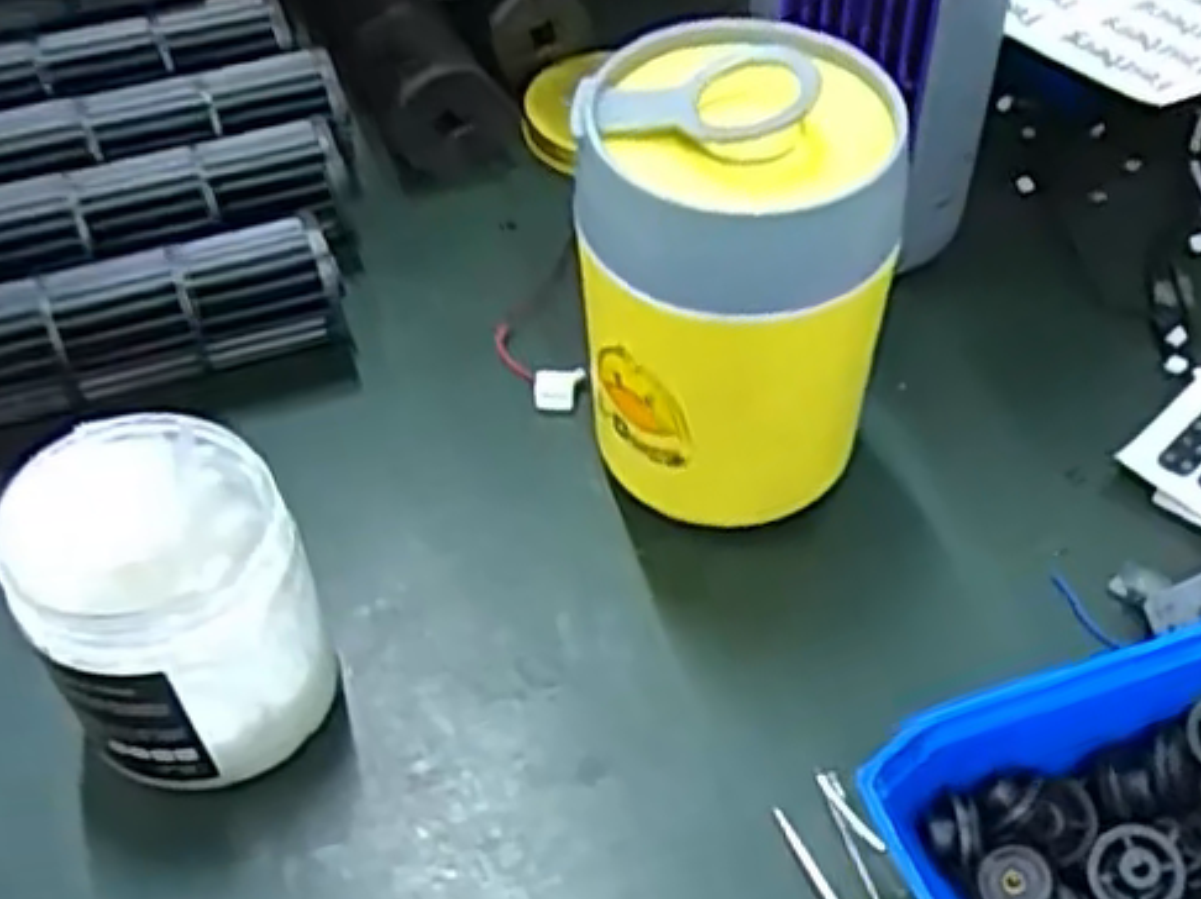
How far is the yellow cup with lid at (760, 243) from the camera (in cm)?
42.8
